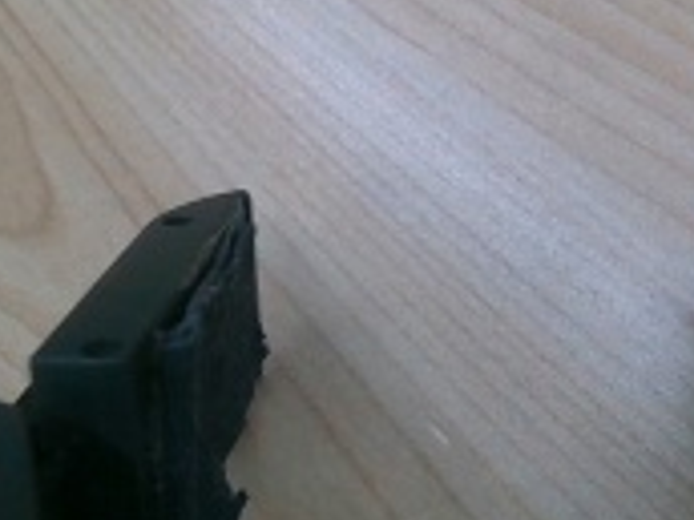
What depth would a depth sensor at the camera report for the surface at (268, 82)? No need to be exact.
Answer: around 128 millimetres
What distance separates the surface at (579, 94) from the camera? No need to be exact.
Answer: around 122 millimetres
For this image, determine the depth of the surface at (651, 433). No need to be exact.
Answer: around 101 millimetres
Depth estimate for the surface at (611, 251), please. No need to be exact.
Answer: around 111 millimetres
Range to the surface at (90, 163)? No need to be exact.
Answer: around 124 millimetres
Has the surface at (389, 66) got more than 60 millimetres of space between it and the camera?
Answer: yes
If I'm looking through this camera, how far away is the surface at (377, 46)? No need to be exact.
Answer: around 129 millimetres
